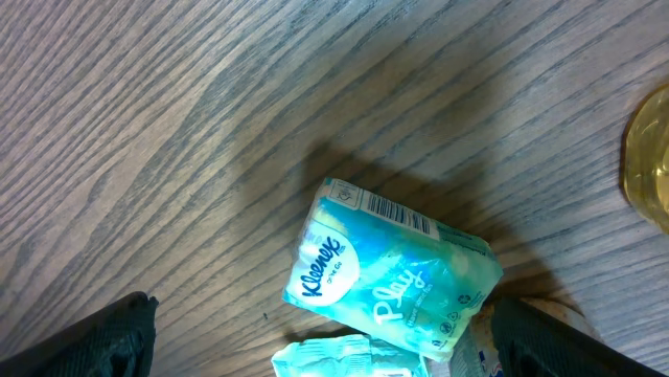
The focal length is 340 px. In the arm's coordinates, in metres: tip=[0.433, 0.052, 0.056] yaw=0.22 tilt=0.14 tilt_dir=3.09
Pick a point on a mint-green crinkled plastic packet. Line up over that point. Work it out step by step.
Mint-green crinkled plastic packet: at (393, 273)
Going straight down, the gripper lands at: (343, 246)
Offset right in the picture ≈ 0.019 m
Offset up in the picture ≈ -0.010 m
Picture right, in the arm's axes = (cos(yaw), sin(yaw)) = (cos(0.22), sin(0.22)) = (0.976, 0.218)
Picture up, in the arm's axes = (-sin(yaw), cos(yaw)) = (-0.218, 0.976)
Move = offset right × picture right + offset up × picture up = 0.019 × (0.976, 0.218) + (-0.010) × (-0.218, 0.976) = (0.021, -0.006) m
New position = tip + move = (0.433, 0.052) + (0.021, -0.006) = (0.454, 0.046) m
Length of the move = √(0.021² + (-0.006)²) = 0.022 m
Already lined up (within 0.02 m)? 0.022 ≥ 0.02, so no
